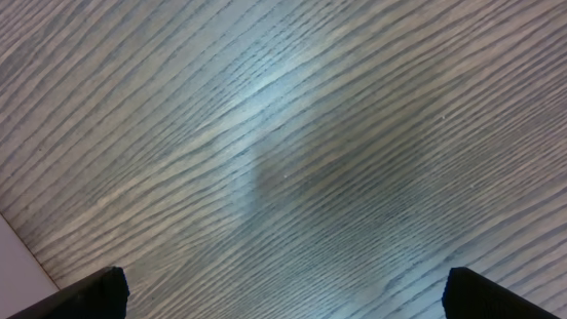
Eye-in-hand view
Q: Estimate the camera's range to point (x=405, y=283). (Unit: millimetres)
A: About 235 millimetres from the camera.
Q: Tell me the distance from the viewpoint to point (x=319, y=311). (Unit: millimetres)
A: It's 243 millimetres away.
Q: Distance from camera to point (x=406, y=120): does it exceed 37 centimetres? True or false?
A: False.
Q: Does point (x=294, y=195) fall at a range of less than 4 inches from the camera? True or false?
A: False.
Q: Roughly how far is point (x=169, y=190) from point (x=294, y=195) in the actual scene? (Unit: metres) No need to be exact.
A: I'd say 0.09 metres.
